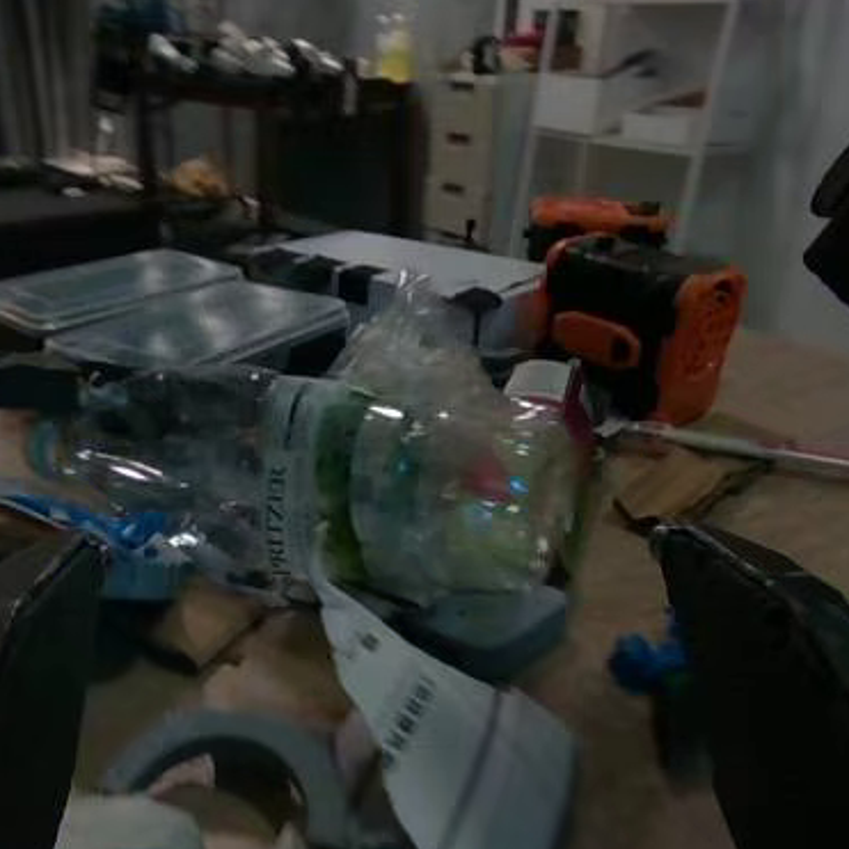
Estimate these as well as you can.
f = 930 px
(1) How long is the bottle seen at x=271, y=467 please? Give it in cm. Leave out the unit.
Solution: 20.9
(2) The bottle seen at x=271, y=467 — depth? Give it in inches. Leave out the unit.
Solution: 12.4
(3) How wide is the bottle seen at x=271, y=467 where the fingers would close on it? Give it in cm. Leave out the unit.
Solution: 7.5
